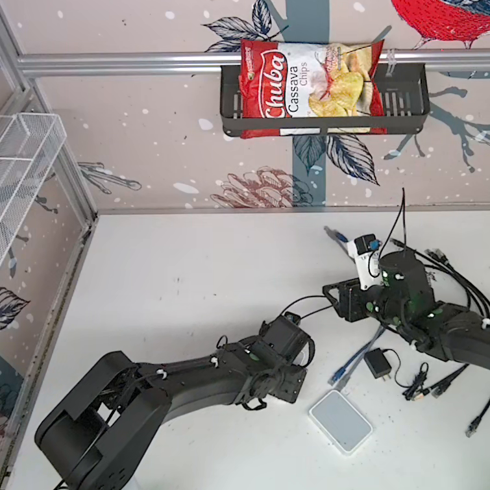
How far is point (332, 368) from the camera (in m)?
0.954
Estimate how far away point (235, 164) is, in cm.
119.7
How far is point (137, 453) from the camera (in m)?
0.478
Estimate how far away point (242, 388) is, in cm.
63.7
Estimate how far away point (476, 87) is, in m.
1.040
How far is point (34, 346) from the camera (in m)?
1.039
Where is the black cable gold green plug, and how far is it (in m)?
(431, 254), 1.142 m
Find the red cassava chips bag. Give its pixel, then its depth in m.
(278, 78), 0.907 m
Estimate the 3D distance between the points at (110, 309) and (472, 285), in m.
0.824
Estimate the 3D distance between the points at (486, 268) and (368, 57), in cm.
56.6
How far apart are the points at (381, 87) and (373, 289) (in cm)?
41.4
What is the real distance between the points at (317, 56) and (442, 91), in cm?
33.4
